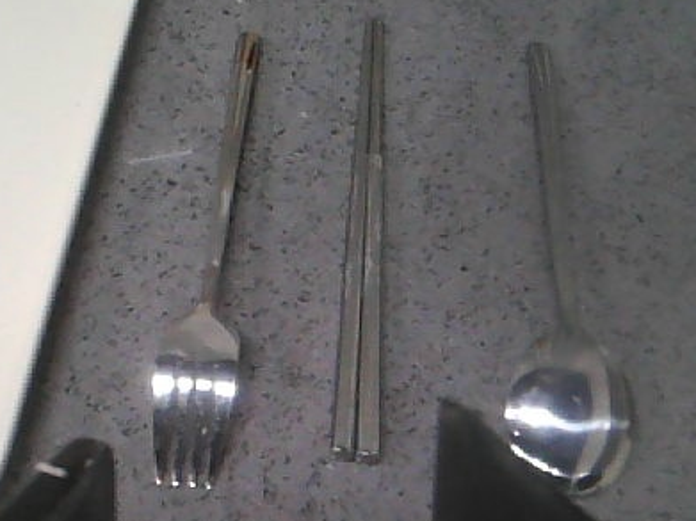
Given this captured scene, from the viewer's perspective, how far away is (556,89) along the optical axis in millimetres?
347

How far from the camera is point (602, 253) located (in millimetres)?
306

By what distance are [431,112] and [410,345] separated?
100 millimetres

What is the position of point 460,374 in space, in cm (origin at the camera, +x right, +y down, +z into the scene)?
(3.4, 3.5, 27.5)

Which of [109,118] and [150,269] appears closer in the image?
[150,269]

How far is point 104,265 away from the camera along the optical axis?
0.28m

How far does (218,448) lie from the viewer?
25.2cm

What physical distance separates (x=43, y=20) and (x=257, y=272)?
14.4 centimetres

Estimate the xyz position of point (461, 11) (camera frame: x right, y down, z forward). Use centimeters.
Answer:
(4.6, -10.2, 36.8)

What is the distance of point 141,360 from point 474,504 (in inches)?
7.26

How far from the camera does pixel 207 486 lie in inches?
9.69

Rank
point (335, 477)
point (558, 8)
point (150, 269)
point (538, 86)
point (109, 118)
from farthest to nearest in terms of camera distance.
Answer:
point (558, 8) → point (538, 86) → point (109, 118) → point (150, 269) → point (335, 477)

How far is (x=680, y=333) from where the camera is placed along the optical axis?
11.47 inches

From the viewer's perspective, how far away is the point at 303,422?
10.24 inches

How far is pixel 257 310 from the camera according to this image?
27.9cm

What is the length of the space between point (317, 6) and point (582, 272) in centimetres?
15.4

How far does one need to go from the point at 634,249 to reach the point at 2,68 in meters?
0.24

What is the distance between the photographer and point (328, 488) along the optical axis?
0.25 meters

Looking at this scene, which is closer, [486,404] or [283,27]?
[486,404]

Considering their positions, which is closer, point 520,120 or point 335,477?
point 335,477

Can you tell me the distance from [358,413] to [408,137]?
0.11m

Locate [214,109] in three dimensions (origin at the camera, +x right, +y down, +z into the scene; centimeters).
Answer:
(-5.0, -5.7, 32.5)

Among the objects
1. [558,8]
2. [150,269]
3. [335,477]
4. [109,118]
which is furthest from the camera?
[558,8]
